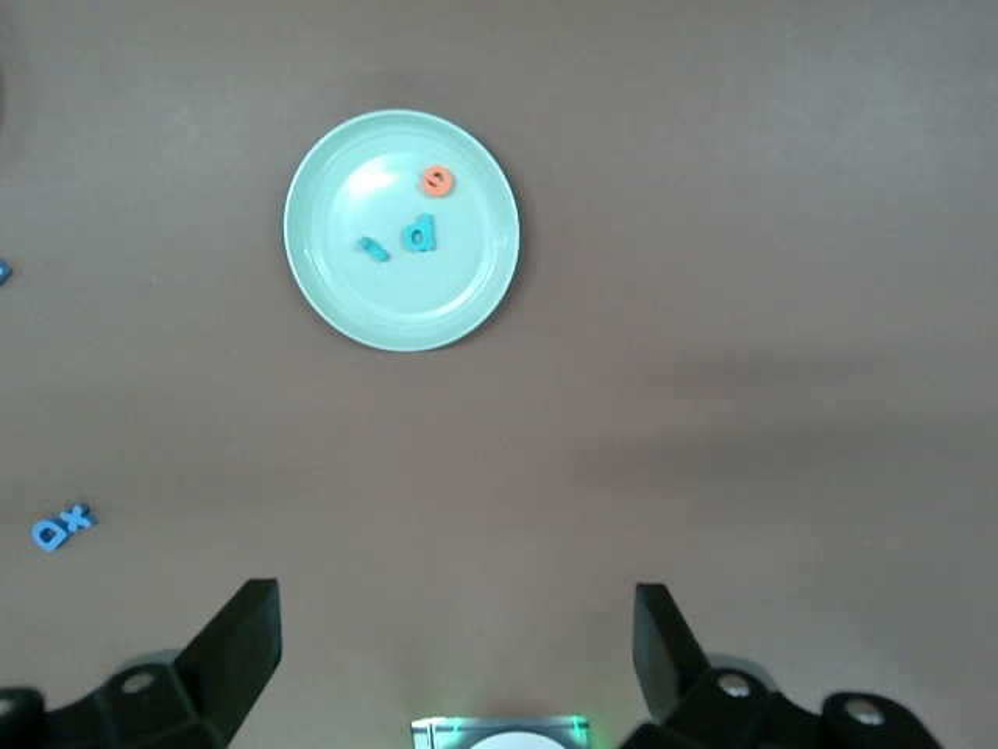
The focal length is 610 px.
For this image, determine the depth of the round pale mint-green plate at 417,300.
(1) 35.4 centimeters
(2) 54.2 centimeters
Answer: 2
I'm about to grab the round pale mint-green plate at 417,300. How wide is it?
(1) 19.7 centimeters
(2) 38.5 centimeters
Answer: 1
